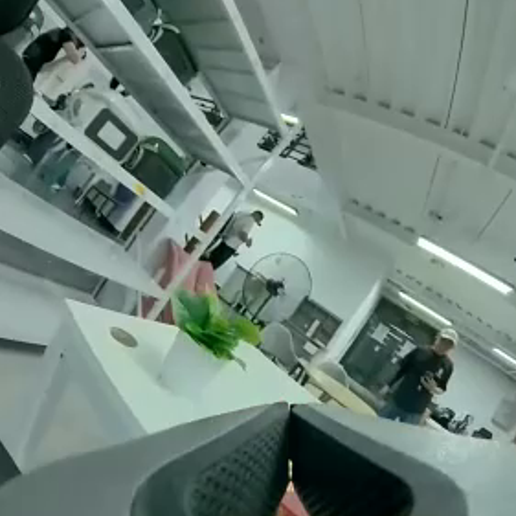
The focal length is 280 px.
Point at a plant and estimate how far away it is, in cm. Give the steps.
Position in the image: (199, 316)
Opposite edges: (175, 296), (237, 342)
Size in pixels = √((237 − 175)² + (342 − 296)²) = 77 px
Actual size ≈ 12.5 cm
Depth = focal length × actual size ÷ size in pixels = 280 × 12.5 ÷ 77 = 45.5 cm
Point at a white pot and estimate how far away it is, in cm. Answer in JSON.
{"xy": [191, 368], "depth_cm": 41.4}
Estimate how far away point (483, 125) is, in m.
1.673
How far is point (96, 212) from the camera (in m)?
3.495
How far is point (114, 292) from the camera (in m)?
1.818
